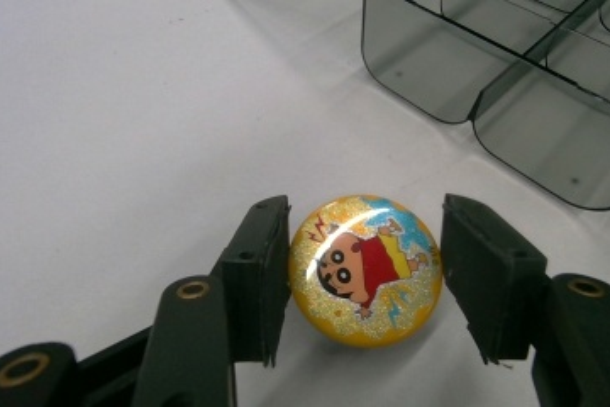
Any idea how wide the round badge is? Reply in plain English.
I'd estimate 3.7 centimeters.

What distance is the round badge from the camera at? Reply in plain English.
That's 8.9 centimeters.

